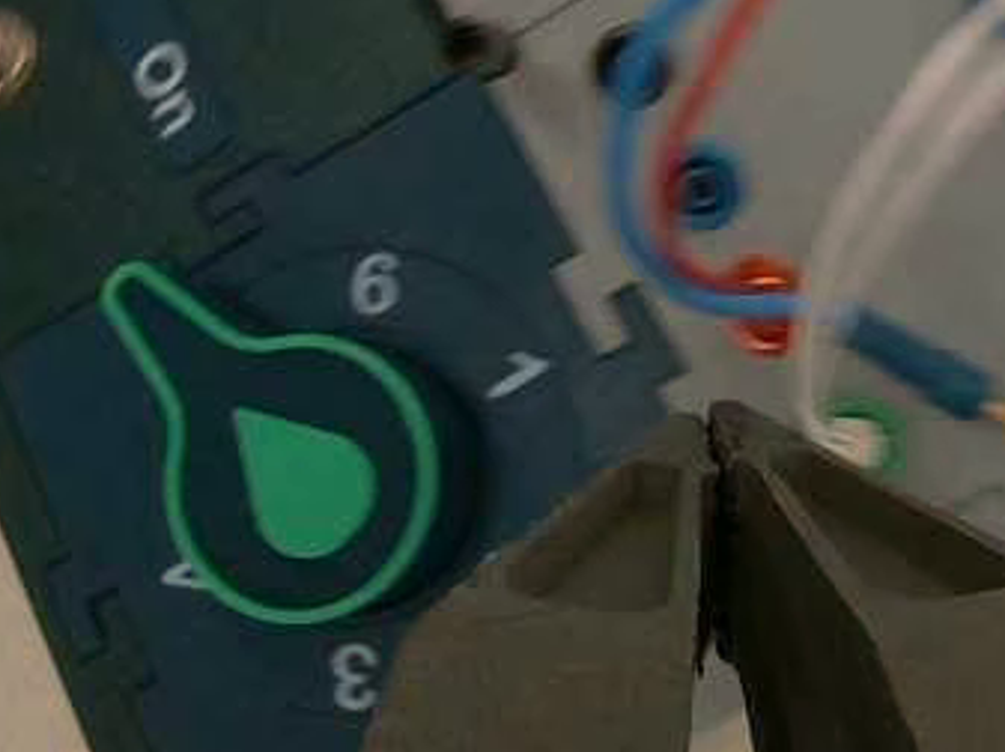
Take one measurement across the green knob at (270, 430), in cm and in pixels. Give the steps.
True span ≈ 3.9 cm
Opposite edges: (163, 463), (414, 387)
Apparent span = √((414 - 163)² + (463 - 387)²) = 262 px
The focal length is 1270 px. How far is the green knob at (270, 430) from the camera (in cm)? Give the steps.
Distance from the camera = focal length × true span / apparent span = 1270 × 3.9 / 262 = 18.9 cm
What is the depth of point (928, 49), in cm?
19.2
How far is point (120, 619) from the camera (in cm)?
20.1
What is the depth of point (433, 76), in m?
0.207
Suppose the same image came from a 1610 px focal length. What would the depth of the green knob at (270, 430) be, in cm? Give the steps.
Distance from the camera = focal length × true span / apparent span = 1610 × 3.9 / 262 = 24.0 cm
